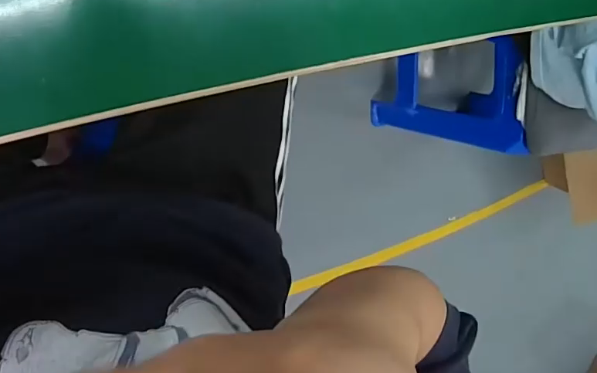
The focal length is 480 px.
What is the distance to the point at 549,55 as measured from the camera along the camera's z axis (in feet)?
2.183

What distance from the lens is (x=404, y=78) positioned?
42.26 inches

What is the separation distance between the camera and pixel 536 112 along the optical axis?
78.8 centimetres

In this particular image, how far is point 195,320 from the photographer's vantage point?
304 millimetres

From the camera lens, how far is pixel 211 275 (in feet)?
1.314

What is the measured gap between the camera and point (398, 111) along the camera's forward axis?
1.133 metres

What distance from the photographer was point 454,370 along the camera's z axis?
301 mm
